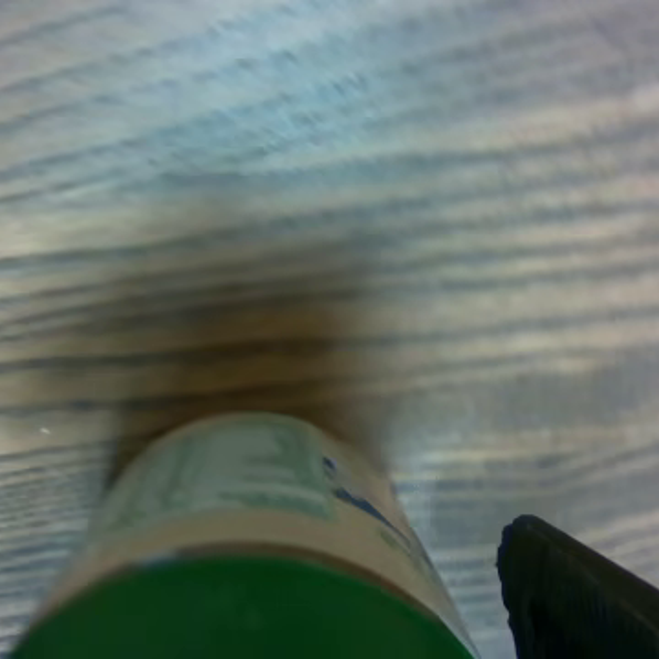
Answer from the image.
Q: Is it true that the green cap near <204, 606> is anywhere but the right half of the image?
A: yes
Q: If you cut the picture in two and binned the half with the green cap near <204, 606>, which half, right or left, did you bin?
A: left
